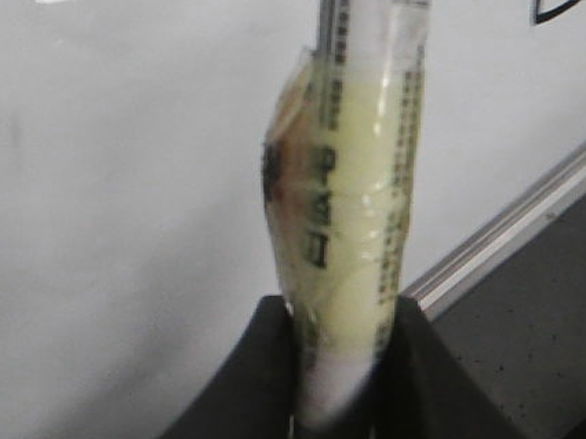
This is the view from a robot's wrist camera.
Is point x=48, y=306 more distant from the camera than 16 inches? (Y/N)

N

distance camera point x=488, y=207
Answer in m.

roughly 0.259 metres

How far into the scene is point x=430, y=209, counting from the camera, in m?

roughly 0.247 metres

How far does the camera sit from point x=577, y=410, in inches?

roughly 39.9 inches

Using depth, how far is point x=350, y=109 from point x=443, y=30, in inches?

roughly 5.7 inches

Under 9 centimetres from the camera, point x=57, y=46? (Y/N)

N

